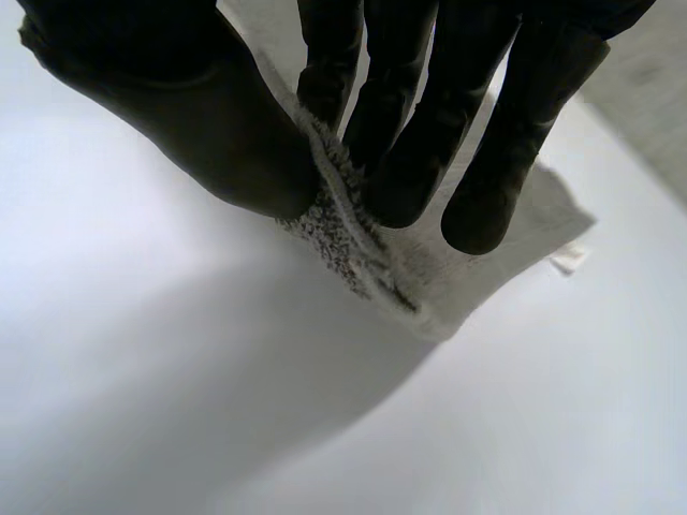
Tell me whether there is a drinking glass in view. No, there is no drinking glass in view.
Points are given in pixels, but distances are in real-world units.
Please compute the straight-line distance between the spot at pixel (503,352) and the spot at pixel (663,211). approximately 0.403 m
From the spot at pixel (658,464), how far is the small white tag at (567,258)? approximately 0.153 m
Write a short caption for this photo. Black robotic fingers gripping a cloth
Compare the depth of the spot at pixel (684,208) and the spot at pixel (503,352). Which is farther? the spot at pixel (684,208)
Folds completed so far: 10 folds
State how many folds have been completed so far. 10 folds
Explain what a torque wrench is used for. A torque wrench is used to tighten a nut or bolt to a specific torque.
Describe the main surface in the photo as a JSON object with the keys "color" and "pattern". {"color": "white", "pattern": "plain"}
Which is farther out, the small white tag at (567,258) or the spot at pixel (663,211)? the spot at pixel (663,211)
